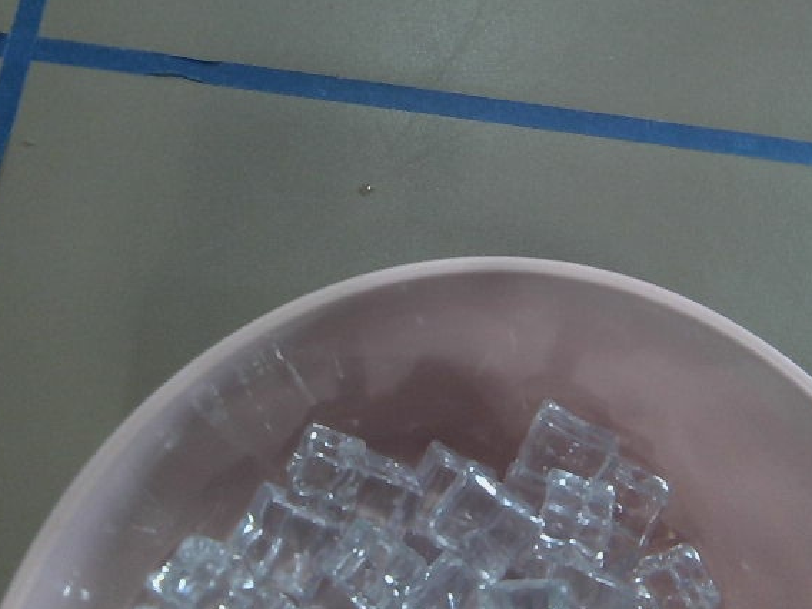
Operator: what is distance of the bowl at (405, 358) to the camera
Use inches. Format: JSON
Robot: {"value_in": 7}
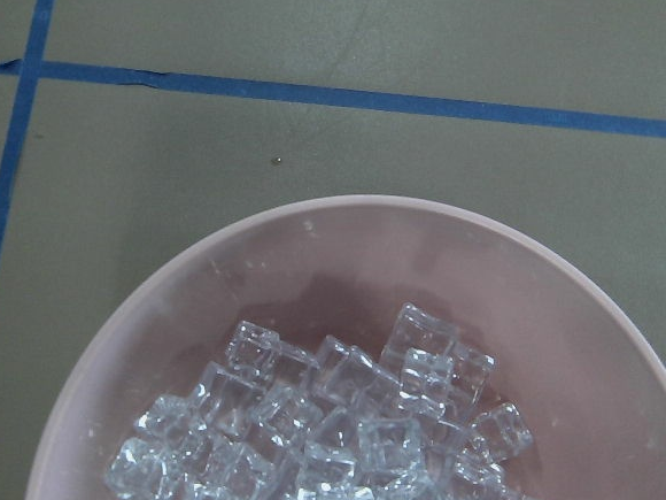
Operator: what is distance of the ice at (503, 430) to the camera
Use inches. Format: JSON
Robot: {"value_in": 9}
